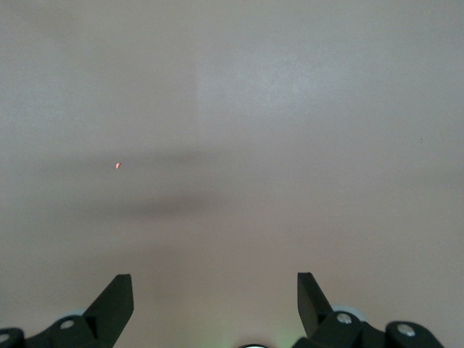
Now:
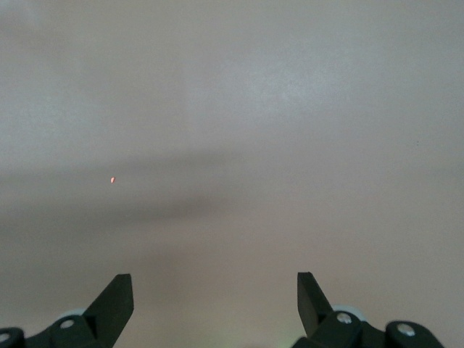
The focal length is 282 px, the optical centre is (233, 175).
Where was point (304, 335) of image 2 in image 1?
on the gripper
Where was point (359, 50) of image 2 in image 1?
[370, 46]
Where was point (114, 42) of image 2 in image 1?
[125, 24]
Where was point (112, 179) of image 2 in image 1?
[117, 165]
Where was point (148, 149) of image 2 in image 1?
[156, 136]
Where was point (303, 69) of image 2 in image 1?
[315, 62]
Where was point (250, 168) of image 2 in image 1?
[257, 159]
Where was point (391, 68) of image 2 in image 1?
[400, 65]
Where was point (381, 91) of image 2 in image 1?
[390, 88]
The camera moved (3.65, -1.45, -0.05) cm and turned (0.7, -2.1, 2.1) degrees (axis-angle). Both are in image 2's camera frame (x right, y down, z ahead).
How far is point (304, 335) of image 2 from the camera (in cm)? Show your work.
Match in image 1: it moves with the camera, so can't triangulate
Depth by eye ~ 68.1 cm
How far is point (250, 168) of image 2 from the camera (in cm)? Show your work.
Match in image 1: (257, 159)
Lens distortion: small
With the camera's turn undone = (257, 159) rotated by (-0.7, 2.1, -2.1) degrees = (267, 161)
Parallax in x = 267 - 250 = 17 px
Pixels from centre = 267 - 233 = 34 px
Depth = (focal length * move right - pixels from centre * move ahead) / parallax = (282 * 3.65 - 34 * (-0.05)) / 17 = (1029.3 - (-1.7)) / 17 = 1031 / 17 = 60.6 cm
